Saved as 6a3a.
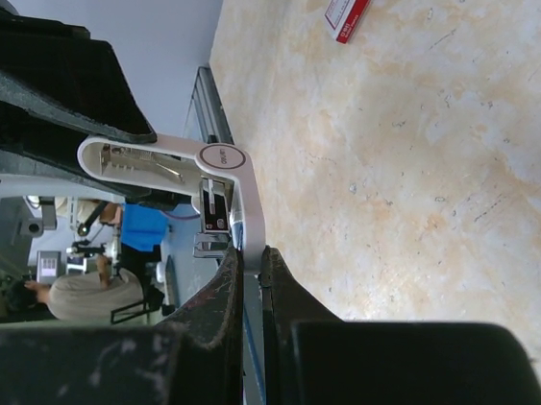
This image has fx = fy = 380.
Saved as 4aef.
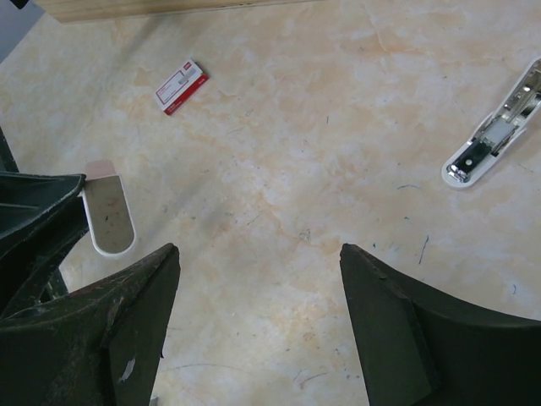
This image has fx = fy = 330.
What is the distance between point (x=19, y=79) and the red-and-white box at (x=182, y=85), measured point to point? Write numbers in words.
Fifteen inches.
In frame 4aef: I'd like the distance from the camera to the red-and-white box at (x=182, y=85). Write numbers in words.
Sixteen inches.
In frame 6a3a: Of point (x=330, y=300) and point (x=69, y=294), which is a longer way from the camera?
Point (x=69, y=294).
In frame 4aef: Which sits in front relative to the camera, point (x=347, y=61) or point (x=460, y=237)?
Point (x=460, y=237).
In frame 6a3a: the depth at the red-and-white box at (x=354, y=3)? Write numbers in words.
Eleven inches.
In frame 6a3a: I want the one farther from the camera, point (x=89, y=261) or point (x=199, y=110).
Point (x=89, y=261).
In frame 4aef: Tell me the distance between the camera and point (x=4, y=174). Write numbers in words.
Nine inches.
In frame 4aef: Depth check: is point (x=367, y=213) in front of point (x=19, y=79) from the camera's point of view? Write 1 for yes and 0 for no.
1
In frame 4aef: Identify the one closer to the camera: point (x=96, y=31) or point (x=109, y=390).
Point (x=109, y=390).
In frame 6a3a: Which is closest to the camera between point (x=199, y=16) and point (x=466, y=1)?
Point (x=466, y=1).
